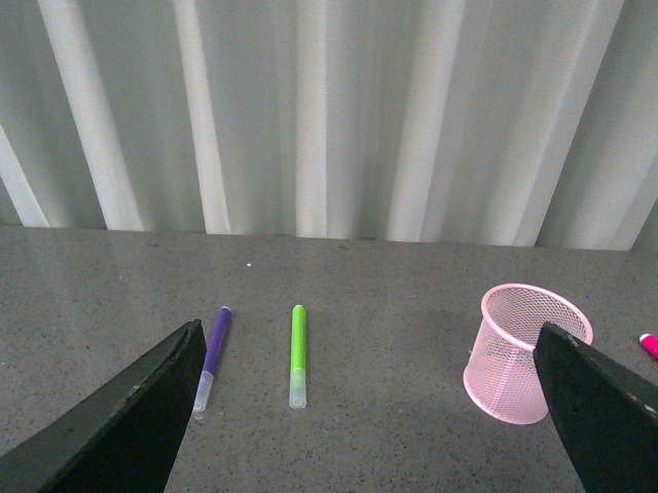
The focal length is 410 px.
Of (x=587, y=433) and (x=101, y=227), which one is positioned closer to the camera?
(x=587, y=433)

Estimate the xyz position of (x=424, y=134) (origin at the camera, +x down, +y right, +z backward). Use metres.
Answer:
(-0.161, 0.130, -0.558)

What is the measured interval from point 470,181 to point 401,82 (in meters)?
0.19

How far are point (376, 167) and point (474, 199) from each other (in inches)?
6.64

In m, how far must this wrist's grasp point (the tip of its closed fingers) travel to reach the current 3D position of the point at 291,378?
0.32

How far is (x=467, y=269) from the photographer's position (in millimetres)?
601

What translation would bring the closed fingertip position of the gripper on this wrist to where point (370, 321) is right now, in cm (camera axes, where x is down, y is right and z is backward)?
(6.2, 4.1, -38.9)

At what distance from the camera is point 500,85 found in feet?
1.84

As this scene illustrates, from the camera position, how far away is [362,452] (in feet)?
1.14

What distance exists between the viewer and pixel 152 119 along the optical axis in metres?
0.59

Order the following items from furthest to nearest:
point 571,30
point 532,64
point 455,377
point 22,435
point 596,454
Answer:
point 532,64, point 571,30, point 455,377, point 22,435, point 596,454

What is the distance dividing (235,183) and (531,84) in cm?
43.2

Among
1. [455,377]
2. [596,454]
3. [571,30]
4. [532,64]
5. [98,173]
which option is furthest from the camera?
[98,173]

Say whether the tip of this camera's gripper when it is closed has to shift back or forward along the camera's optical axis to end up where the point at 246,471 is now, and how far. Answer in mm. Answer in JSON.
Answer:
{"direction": "forward", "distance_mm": 227}

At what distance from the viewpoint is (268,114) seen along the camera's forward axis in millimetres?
591

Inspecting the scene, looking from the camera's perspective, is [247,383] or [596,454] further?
[247,383]

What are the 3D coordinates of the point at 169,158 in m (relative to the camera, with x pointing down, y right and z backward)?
(-0.145, -0.247, -0.631)

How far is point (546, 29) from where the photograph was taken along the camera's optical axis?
1.664 feet

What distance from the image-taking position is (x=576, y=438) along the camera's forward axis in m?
0.09

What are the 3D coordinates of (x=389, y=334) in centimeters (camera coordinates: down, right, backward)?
(9.4, 6.9, -47.3)

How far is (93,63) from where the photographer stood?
512 mm

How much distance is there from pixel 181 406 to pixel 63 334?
0.45 metres

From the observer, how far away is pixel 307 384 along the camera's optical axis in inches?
15.98

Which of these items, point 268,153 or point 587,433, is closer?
point 587,433

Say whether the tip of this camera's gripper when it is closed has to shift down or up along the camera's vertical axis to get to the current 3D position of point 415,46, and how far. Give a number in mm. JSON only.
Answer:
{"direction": "up", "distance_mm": 283}

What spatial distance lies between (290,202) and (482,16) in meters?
0.36

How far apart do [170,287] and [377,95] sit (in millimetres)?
385
